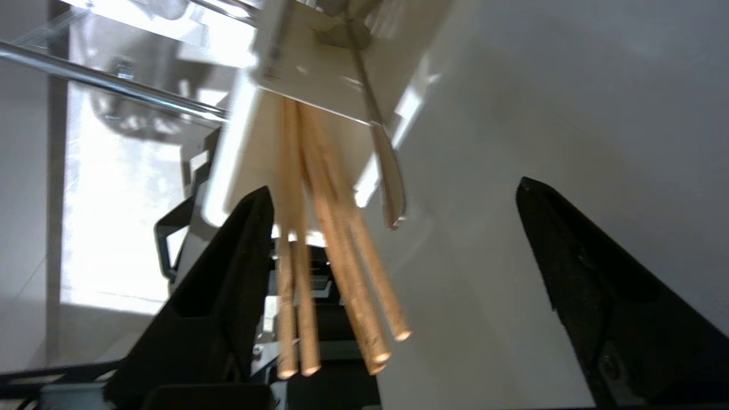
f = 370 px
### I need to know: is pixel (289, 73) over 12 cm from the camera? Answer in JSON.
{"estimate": true}

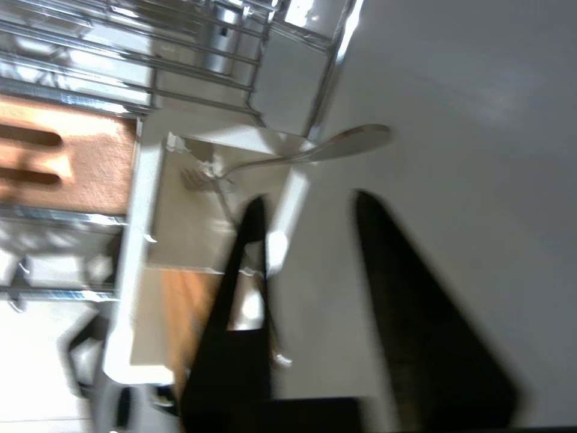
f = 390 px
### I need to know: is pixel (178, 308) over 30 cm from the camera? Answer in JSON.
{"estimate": false}

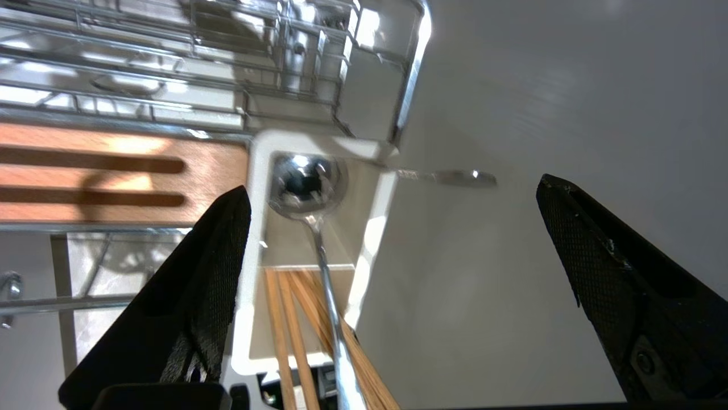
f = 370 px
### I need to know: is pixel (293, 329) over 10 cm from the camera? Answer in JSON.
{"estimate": true}

